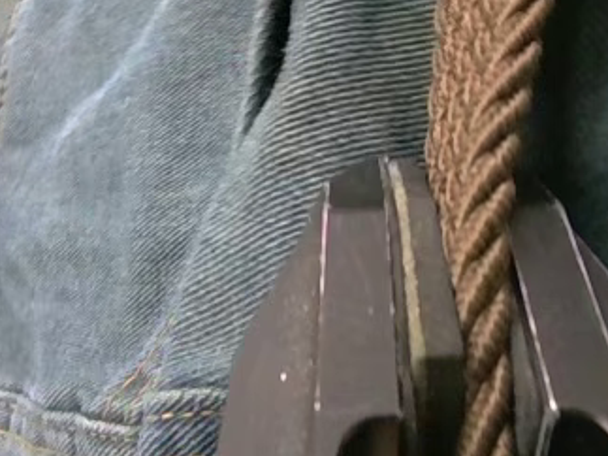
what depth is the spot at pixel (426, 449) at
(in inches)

2.5 in

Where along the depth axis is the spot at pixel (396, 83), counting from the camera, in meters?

0.104 m

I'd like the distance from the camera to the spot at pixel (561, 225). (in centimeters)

6.9 cm

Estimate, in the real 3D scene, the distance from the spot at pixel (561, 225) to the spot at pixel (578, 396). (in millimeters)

19 mm

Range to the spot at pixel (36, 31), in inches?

9.6 in

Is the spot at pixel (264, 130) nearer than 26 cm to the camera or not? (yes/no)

Yes

